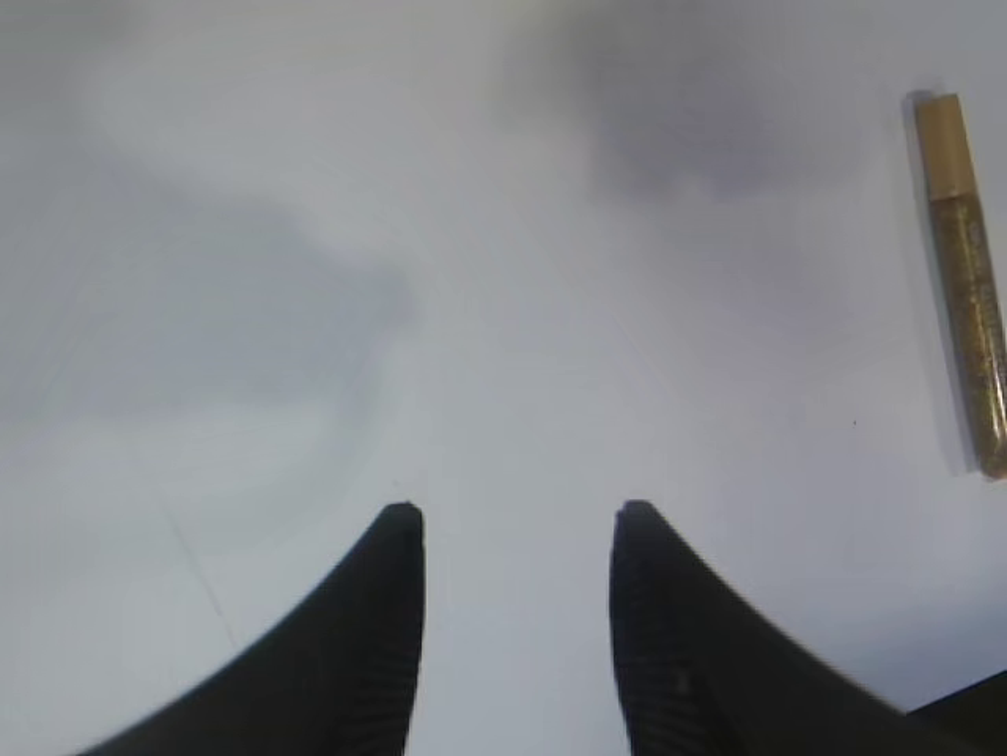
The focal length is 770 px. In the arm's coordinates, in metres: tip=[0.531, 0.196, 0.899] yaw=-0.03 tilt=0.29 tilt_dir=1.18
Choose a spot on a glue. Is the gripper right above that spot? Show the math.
Glue: pixel (963, 284)
Spot straight below the gripper: (470, 411)
Offset right in the picture ≈ 0.161 m
Offset up in the picture ≈ 0.042 m
Picture right, in the arm's axes = (cos(yaw), sin(yaw)) = (cos(-0.03), sin(-0.03)) = (1.000, -0.030)
Picture up, in the arm's axes = (-sin(yaw), cos(yaw)) = (0.030, 1.000)
Move = offset right × picture right + offset up × picture up = 0.161 × (1.000, -0.030) + 0.042 × (0.030, 1.000) = (0.162, 0.037) m
New position = tip + move = (0.531, 0.196) + (0.162, 0.037) = (0.693, 0.233) m
Length of the move = √(0.162² + 0.037²) = 0.166 m
Lined up (within 0.02 m)? 0.166 ≥ 0.02, so no
